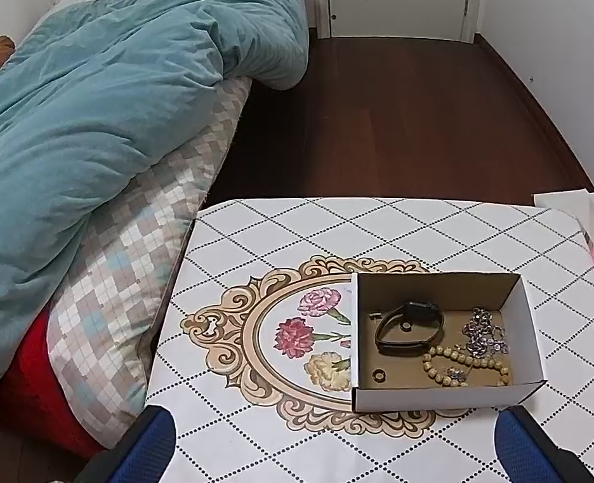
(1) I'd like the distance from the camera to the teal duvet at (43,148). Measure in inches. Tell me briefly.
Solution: The depth is 16.3in.
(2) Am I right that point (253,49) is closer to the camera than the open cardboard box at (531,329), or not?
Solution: no
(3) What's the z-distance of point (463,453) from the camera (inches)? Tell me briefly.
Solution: I'd say 12.0in.
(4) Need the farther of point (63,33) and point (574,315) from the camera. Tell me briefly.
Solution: Point (63,33) is farther.
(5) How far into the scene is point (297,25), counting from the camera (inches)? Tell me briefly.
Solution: It's about 47.9in away.
